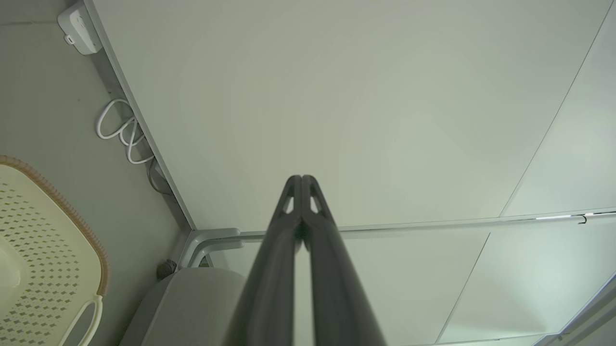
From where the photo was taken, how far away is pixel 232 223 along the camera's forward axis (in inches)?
34.58

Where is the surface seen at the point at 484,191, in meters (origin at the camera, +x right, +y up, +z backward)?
(0.613, -0.092, -0.799)

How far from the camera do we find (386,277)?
1075 mm

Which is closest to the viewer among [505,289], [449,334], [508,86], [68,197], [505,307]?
[68,197]

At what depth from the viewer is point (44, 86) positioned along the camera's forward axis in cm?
44.9

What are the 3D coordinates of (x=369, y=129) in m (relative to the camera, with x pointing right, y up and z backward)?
(0.177, 0.101, -0.666)

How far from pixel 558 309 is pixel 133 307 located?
2050mm

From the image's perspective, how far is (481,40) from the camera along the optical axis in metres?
0.534

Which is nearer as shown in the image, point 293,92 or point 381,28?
point 381,28

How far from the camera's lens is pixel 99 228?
564mm

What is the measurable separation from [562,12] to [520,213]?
67.6cm

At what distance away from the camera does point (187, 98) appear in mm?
606

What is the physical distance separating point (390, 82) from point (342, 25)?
18.1 centimetres

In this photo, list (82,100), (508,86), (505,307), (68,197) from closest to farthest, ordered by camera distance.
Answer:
(68,197) < (82,100) < (508,86) < (505,307)

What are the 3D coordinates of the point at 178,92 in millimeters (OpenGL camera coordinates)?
(-326, 187, -597)

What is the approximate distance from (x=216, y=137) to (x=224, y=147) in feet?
0.130

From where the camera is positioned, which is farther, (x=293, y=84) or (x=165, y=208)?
(x=165, y=208)

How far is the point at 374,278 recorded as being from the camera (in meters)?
1.081

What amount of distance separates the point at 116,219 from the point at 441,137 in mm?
930

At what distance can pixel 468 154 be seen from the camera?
2.343 ft

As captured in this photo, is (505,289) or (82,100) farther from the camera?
(505,289)

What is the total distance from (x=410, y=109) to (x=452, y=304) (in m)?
1.137

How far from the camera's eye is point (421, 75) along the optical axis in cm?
58.2
